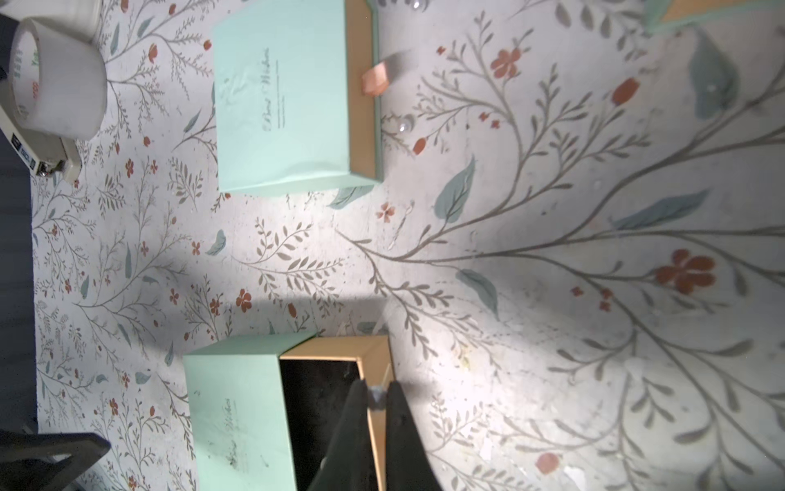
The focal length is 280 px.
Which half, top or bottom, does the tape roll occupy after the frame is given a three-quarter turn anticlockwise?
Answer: Top.
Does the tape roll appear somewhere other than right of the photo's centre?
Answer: Yes.
